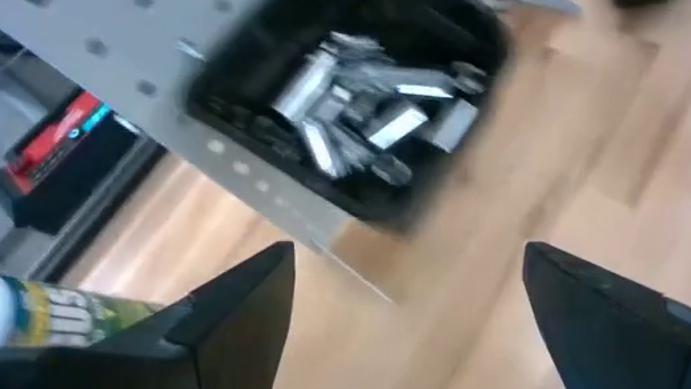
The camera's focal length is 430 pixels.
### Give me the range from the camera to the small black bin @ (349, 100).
0.195 meters

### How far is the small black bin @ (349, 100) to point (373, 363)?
0.225 meters

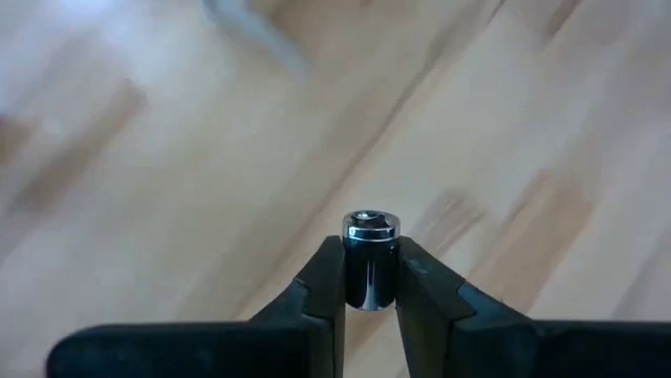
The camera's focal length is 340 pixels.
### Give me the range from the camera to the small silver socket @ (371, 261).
0.092 meters

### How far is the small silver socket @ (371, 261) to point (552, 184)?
0.186 meters

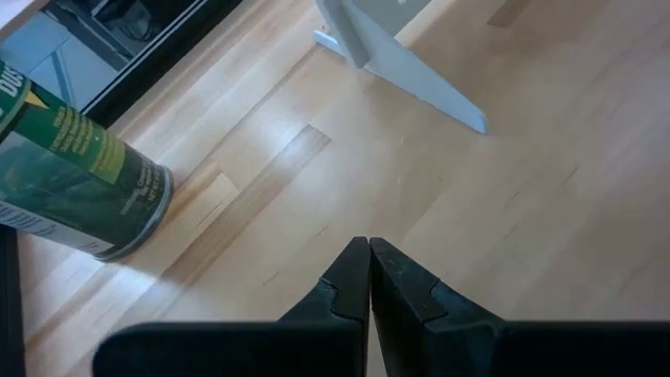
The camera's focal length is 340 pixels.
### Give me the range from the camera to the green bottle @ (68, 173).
0.159 meters

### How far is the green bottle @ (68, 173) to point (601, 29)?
0.250 meters

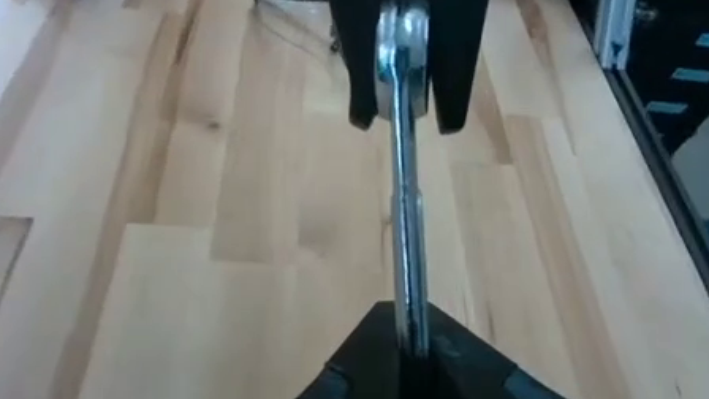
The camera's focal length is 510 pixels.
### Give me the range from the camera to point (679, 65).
0.522 meters

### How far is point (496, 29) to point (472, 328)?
0.267 meters

